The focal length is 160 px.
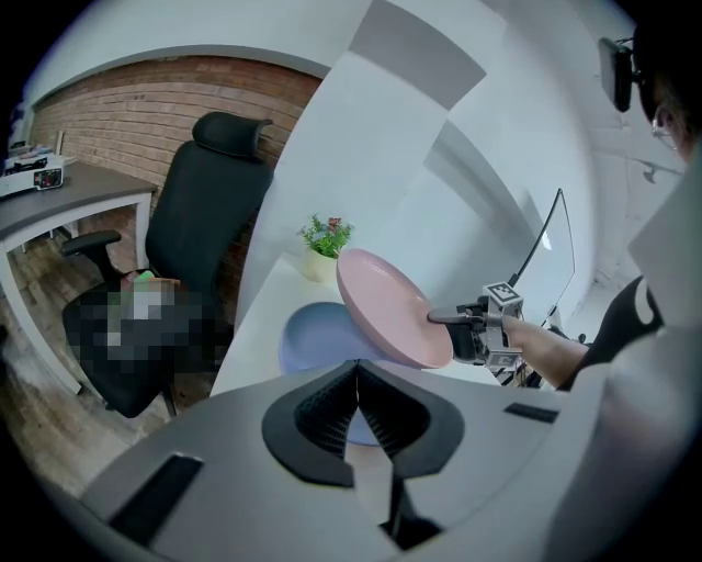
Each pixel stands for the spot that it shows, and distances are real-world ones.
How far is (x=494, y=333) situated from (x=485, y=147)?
78.7 centimetres

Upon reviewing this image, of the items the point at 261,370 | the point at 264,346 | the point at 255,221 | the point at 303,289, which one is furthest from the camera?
the point at 255,221

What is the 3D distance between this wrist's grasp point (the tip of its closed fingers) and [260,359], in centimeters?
17.1

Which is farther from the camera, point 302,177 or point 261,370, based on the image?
point 302,177

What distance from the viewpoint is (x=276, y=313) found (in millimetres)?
286

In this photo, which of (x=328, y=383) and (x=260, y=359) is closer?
(x=328, y=383)

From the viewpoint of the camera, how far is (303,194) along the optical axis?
476 mm

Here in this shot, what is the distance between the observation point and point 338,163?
17.65 inches

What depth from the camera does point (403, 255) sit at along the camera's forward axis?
83.3 centimetres

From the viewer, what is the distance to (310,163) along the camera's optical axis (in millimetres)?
437

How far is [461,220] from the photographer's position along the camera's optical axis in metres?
0.79

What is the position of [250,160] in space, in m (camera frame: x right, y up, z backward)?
(-0.339, 0.388, -0.421)

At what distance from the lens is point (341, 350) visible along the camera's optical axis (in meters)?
0.27

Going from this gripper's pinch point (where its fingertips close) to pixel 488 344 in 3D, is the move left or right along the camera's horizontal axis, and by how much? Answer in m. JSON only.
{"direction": "right", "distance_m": 0.220}

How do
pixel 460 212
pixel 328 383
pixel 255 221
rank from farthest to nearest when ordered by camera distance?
pixel 460 212, pixel 255 221, pixel 328 383

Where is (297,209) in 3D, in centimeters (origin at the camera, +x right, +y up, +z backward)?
(-18.2, 22.6, -49.3)

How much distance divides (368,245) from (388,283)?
0.26 meters

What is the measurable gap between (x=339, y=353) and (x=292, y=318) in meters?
0.10

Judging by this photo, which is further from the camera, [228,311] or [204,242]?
[228,311]

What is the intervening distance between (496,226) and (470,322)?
969 millimetres

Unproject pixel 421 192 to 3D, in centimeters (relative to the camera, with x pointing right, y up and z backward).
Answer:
(31.7, 41.0, -70.0)

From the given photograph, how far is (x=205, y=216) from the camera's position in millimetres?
416

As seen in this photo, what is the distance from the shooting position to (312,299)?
1.260 ft

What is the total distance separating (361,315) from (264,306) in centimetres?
19.5

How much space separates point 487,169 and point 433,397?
967mm

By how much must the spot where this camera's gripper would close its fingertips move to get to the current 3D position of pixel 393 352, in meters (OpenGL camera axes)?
(0.040, -0.039, -0.085)

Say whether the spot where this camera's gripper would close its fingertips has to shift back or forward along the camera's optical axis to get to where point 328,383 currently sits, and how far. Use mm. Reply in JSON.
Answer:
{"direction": "back", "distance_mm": 37}
